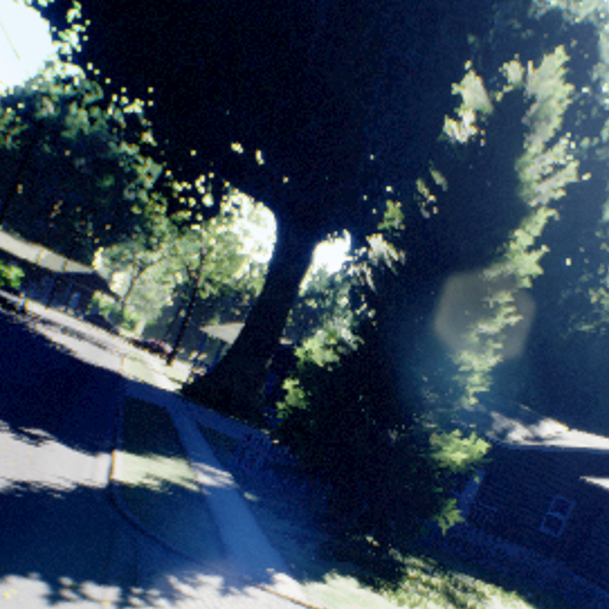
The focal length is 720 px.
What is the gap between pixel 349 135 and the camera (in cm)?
3984

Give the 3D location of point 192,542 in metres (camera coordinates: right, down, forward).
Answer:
(-1.88, 4.04, 11.76)

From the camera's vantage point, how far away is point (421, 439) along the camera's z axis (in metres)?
20.1

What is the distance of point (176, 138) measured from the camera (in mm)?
40607

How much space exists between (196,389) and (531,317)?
23.3 meters

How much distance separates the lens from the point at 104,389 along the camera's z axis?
29784 mm

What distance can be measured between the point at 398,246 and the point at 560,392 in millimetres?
32642

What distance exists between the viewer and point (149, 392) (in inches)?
1439

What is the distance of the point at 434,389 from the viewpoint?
18757mm

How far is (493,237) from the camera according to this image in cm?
1874

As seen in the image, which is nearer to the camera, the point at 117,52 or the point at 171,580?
the point at 171,580

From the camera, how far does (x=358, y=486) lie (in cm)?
1905

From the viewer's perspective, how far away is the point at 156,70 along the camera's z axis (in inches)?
1521

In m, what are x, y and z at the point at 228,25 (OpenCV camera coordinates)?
(-3.48, -13.04, 39.04)

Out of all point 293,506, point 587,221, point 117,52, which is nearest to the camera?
point 293,506

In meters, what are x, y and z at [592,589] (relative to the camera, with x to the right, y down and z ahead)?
(10.47, 10.31, 23.89)

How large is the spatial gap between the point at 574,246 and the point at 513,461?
22.4m

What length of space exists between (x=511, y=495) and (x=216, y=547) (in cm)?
1758

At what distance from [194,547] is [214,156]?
28.8 meters

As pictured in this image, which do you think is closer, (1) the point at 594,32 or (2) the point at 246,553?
(2) the point at 246,553

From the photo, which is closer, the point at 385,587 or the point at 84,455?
the point at 385,587

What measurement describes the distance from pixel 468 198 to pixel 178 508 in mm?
11017

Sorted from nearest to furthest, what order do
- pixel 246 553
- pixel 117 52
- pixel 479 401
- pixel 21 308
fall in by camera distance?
1. pixel 246 553
2. pixel 479 401
3. pixel 117 52
4. pixel 21 308
